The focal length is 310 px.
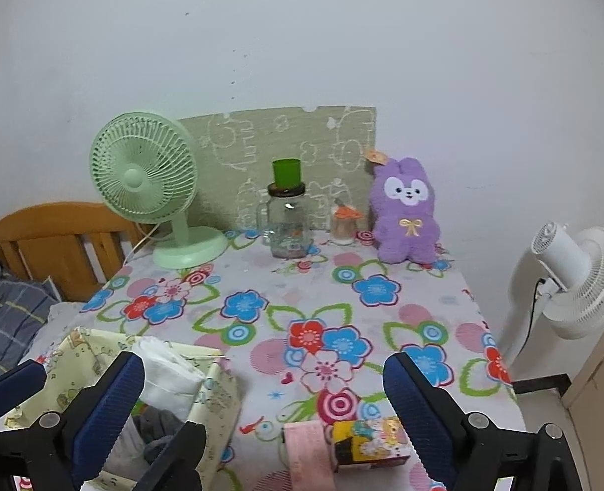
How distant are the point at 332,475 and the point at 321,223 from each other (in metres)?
0.56

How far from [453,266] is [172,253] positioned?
0.58 meters

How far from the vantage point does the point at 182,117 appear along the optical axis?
0.63 metres

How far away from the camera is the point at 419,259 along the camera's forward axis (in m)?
0.57

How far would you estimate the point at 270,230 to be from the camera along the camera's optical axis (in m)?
0.59

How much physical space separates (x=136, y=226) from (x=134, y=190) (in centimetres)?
29.0

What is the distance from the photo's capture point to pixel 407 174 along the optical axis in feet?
1.97

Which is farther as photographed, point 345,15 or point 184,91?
point 184,91

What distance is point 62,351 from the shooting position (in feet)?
0.82

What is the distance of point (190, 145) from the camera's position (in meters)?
0.47

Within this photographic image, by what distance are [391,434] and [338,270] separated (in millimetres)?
343

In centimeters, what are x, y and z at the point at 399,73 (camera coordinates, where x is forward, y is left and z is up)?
(55.1, -21.5, 36.1)

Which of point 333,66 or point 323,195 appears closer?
point 333,66

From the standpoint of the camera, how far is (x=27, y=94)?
1.884 ft

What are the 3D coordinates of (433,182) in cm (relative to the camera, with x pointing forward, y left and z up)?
(65.1, -30.4, 14.6)

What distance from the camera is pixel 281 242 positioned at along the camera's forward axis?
0.59 m

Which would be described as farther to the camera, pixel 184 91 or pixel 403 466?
pixel 184 91
